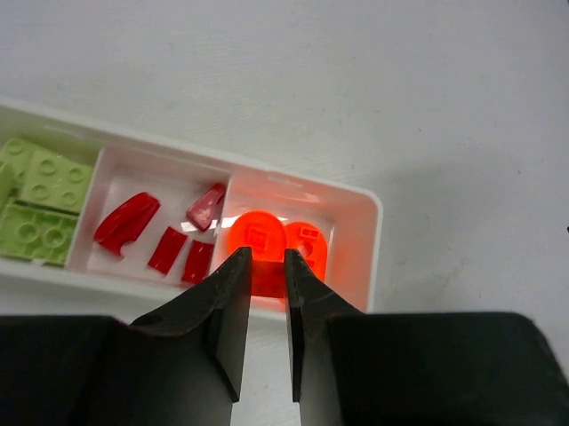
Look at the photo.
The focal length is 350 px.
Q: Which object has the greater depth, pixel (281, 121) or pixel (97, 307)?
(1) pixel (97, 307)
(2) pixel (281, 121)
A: (2) pixel (281, 121)
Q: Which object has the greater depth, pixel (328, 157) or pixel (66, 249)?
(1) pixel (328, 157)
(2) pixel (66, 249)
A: (1) pixel (328, 157)
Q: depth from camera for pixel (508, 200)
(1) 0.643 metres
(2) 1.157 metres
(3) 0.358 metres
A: (3) 0.358 metres
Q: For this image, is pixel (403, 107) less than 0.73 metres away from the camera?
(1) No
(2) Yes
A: (2) Yes
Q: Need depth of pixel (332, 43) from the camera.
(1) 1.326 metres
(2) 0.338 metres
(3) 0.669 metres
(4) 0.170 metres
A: (2) 0.338 metres
